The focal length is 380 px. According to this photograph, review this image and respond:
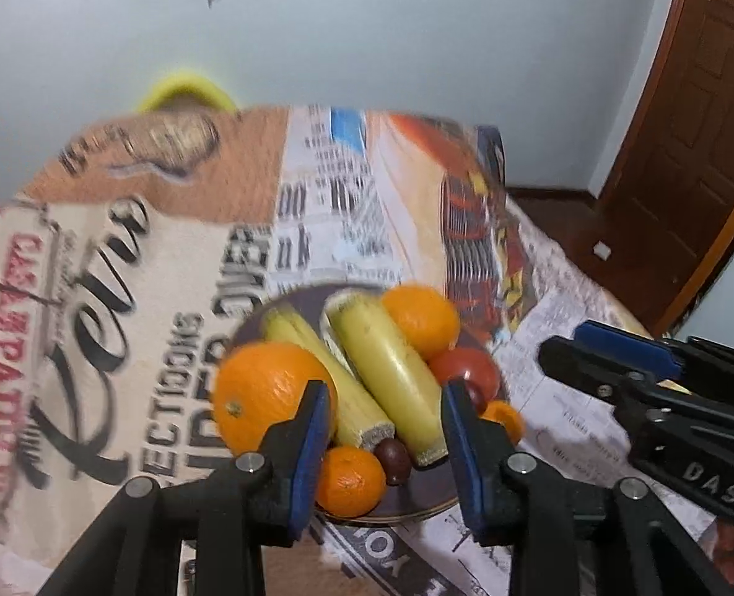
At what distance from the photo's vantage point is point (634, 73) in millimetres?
1389

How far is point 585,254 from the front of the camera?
1.554 metres

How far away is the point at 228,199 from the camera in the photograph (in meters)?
0.383

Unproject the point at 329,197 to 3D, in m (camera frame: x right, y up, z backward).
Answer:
(-0.041, 0.108, -0.400)

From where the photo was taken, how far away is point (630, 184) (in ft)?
5.367

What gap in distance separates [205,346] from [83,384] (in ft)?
0.324

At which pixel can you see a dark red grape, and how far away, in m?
(394, 460), 0.194 m

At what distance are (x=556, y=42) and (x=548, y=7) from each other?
0.177 m

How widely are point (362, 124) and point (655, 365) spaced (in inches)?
18.79

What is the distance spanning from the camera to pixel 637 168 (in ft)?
5.135

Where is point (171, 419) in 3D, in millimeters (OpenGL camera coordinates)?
(-123, -76, -208)

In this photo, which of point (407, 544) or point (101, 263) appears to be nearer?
point (407, 544)

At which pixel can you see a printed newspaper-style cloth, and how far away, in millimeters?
(140, 279), 284 millimeters

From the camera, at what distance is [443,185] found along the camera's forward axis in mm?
432

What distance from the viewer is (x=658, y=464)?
75mm

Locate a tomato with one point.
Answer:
(465, 369)

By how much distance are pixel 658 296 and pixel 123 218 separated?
198.0 cm

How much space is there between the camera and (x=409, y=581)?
6.31 inches

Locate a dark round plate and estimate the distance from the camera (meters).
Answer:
(419, 505), 0.181 meters

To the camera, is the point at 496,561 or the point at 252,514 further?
the point at 496,561

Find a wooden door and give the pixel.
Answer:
(728, 99)

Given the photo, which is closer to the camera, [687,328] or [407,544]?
[407,544]
